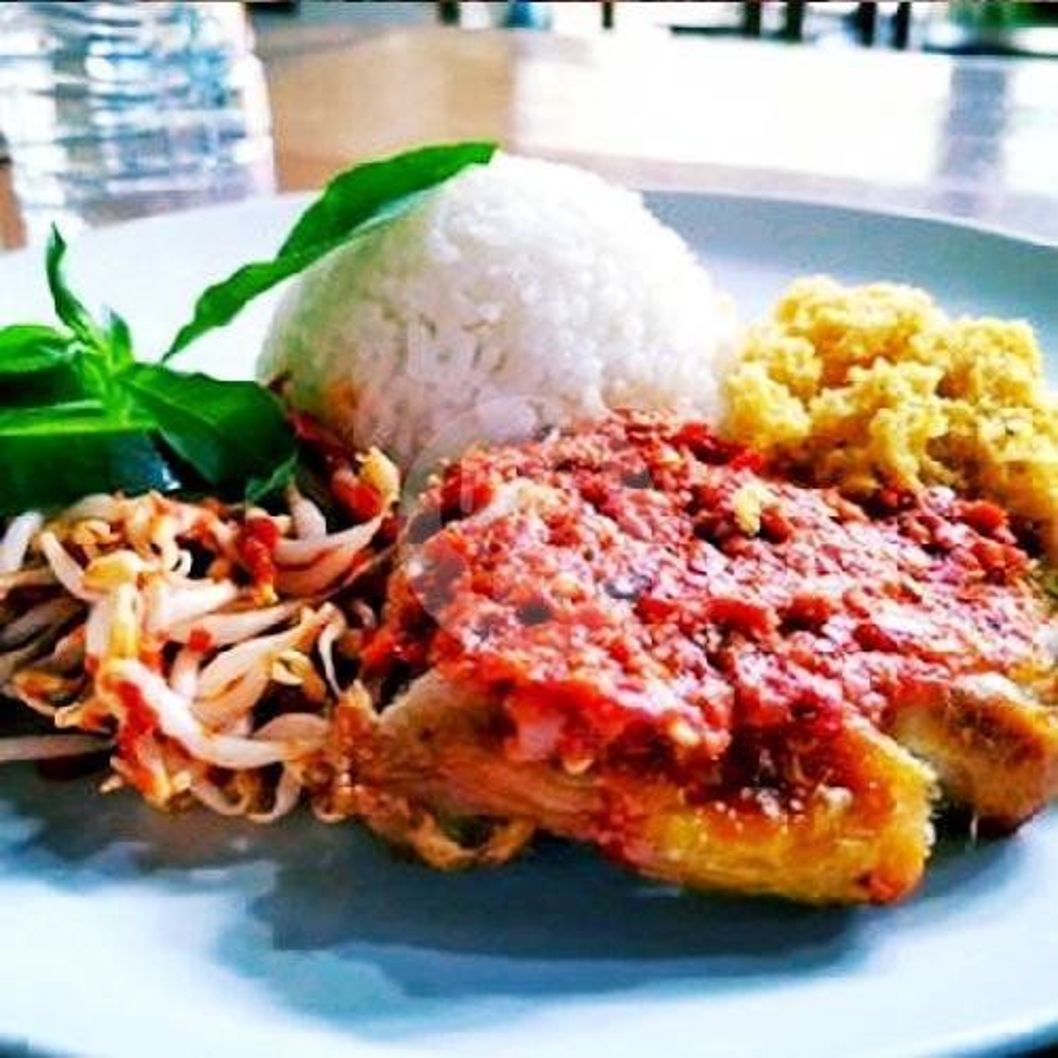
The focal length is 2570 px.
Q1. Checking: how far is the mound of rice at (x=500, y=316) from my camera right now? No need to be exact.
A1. about 50 centimetres

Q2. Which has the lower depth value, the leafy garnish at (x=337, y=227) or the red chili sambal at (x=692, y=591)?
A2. the red chili sambal

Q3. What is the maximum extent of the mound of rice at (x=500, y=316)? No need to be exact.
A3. about 9 centimetres

